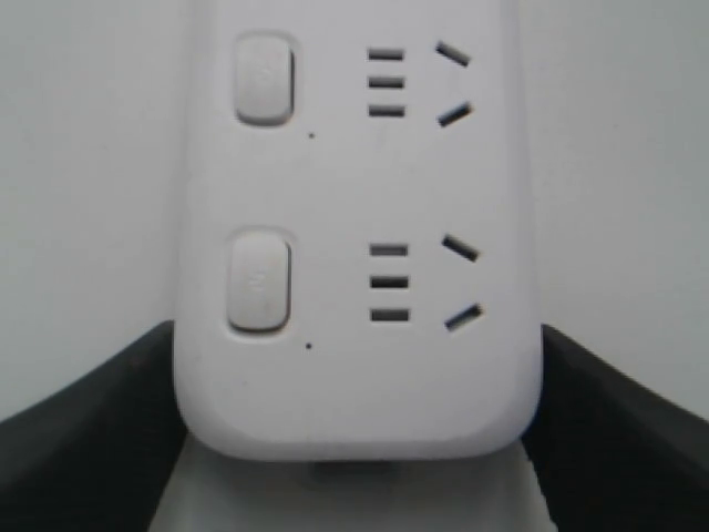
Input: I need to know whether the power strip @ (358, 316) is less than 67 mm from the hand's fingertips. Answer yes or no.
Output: Yes
